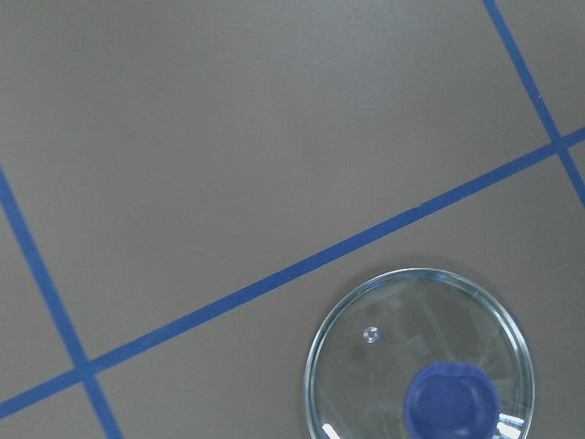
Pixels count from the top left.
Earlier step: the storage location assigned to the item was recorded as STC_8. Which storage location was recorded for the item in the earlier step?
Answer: The recorded storage location was STC_8.
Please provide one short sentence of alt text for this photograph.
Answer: A clear round lid with a knob lies on a flat surface marked with crossing lines.
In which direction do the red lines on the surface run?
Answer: The lines are blue, not red; they run diagonally.
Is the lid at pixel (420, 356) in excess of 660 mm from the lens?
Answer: No.
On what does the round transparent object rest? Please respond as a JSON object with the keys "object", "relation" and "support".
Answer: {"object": "round transparent object", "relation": "on", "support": "grey surface"}
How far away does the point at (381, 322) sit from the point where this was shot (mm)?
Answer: 321 mm.
